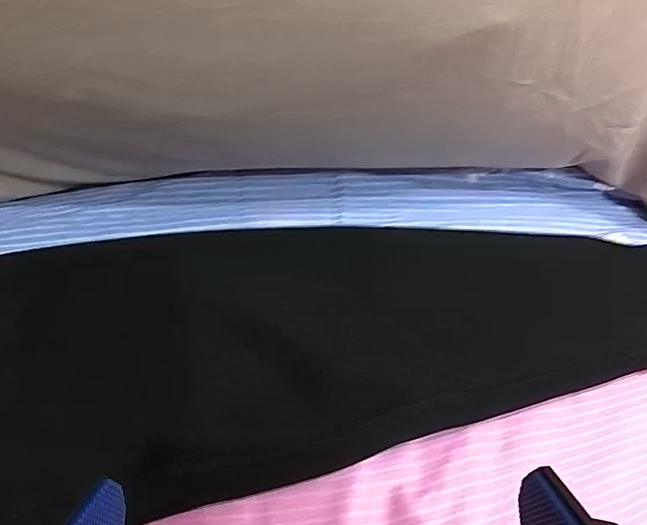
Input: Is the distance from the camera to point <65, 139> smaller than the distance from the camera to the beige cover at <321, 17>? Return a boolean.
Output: False
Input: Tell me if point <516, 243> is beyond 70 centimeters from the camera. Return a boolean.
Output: False
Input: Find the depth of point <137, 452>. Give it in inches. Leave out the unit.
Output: 7.8
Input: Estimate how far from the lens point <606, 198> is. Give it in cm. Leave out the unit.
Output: 42.7
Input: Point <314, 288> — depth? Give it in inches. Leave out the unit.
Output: 11.2
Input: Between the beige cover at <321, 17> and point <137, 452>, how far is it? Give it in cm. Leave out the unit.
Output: 22.6
